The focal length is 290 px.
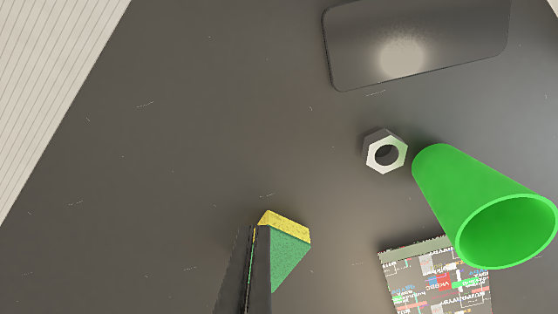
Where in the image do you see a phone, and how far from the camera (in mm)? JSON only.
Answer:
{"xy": [409, 37], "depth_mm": 253}

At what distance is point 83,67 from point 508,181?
4.555ft

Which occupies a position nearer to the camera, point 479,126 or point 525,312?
point 479,126

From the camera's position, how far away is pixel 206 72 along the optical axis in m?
0.277

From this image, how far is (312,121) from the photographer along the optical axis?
0.298m

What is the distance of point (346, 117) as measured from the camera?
0.970 ft

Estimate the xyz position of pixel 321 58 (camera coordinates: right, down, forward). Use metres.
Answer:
(0.040, -0.093, 0.269)

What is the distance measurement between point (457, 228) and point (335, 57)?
17.4 centimetres

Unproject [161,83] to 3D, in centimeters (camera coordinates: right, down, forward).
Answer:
(-11.6, -7.3, 28.2)

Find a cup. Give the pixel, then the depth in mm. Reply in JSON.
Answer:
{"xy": [494, 226], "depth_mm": 260}

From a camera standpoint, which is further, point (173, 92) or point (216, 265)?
point (216, 265)

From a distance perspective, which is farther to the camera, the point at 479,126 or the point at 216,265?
the point at 216,265

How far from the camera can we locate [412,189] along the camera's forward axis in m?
0.335

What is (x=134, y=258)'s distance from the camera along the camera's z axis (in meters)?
0.388

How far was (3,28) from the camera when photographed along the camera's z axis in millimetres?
1083

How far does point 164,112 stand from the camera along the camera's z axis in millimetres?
295

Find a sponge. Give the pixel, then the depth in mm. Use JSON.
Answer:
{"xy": [283, 246], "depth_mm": 332}

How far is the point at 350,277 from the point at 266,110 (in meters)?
0.269

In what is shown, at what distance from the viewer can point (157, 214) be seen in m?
0.354

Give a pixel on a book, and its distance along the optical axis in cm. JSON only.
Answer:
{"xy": [434, 279], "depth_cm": 37.1}

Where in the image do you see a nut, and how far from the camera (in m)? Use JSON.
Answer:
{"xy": [390, 158], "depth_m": 0.305}

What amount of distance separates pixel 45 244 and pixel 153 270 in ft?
0.464
